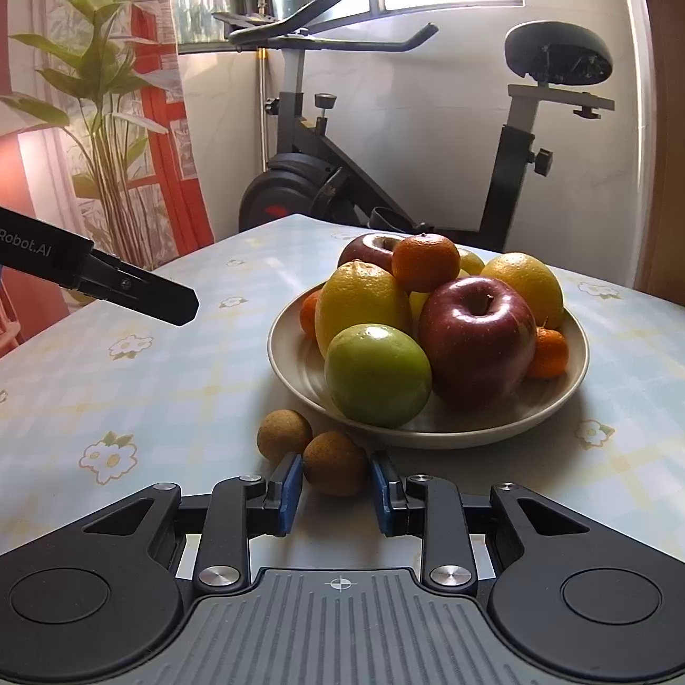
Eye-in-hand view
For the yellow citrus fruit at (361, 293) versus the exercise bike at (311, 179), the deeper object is the exercise bike.
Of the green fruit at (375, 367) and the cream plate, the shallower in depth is the green fruit.
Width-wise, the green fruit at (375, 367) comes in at 0.05 meters.
